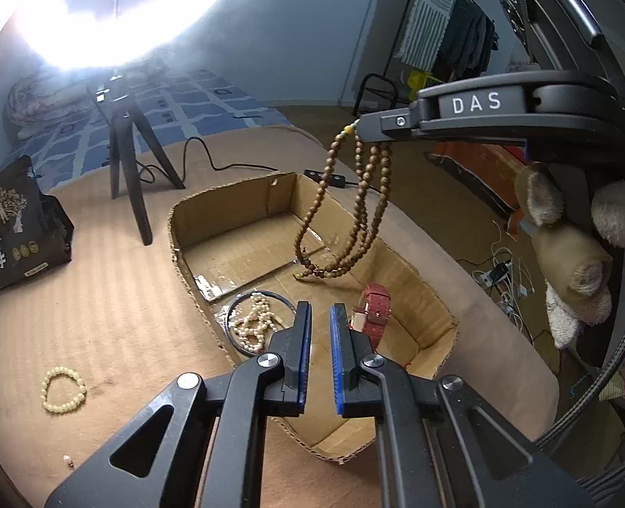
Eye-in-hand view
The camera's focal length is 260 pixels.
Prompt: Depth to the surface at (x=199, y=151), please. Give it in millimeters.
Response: 414 mm

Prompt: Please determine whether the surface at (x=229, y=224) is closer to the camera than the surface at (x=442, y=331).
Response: No

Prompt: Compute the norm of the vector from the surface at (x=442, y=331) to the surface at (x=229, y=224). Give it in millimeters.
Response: 254 mm

